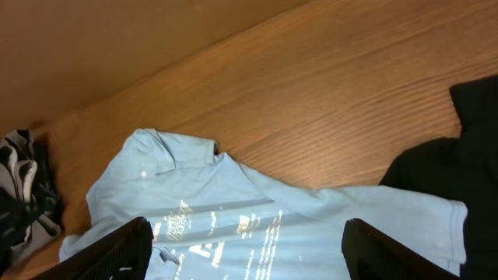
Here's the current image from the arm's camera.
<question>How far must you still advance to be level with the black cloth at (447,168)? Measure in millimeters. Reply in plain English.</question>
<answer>About 253 millimeters along the axis.</answer>
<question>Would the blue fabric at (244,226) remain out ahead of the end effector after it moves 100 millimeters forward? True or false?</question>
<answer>True.</answer>
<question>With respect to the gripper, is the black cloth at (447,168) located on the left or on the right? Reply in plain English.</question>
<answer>From what I can see, right.</answer>
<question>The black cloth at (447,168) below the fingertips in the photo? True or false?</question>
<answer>False.</answer>
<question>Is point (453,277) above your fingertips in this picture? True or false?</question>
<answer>False.</answer>
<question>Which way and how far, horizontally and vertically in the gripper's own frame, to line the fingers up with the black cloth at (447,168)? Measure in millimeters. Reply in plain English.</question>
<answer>To center the black cloth at (447,168) on the tool axis, the gripper moves 299 millimeters to the right and 125 millimeters down.</answer>
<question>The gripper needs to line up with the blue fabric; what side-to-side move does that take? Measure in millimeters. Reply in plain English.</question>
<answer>Roughly 6 millimeters to the left for the blue fabric.</answer>
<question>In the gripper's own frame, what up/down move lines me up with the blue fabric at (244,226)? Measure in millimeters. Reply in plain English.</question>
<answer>The up/down offset of the blue fabric at (244,226) from the tool axis, in the gripper frame, is 265 millimeters down.</answer>
